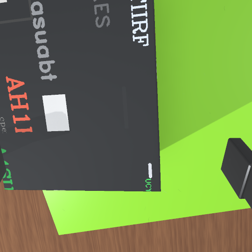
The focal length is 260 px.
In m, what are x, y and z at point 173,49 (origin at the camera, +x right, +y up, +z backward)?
(0.051, 0.082, -0.278)

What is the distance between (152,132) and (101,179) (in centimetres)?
6.1

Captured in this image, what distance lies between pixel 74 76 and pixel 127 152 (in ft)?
0.242

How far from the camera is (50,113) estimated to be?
0.681 feet

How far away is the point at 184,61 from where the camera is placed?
0.918 feet

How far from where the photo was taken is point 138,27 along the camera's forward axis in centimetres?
18.3

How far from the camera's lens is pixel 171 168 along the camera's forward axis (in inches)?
12.28

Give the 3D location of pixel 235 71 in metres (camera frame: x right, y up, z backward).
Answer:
(0.115, 0.057, -0.276)

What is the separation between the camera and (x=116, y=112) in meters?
0.201

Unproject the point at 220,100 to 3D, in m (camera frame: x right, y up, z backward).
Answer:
(0.103, 0.028, -0.286)

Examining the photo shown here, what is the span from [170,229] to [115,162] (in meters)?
0.173

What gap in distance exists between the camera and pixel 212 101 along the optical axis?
28.7cm

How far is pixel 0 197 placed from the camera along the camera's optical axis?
1.164 feet

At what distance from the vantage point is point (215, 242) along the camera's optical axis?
33.1 centimetres

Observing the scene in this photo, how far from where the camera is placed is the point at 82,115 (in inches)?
8.06

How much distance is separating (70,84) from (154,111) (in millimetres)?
69

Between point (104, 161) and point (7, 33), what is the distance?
128 millimetres
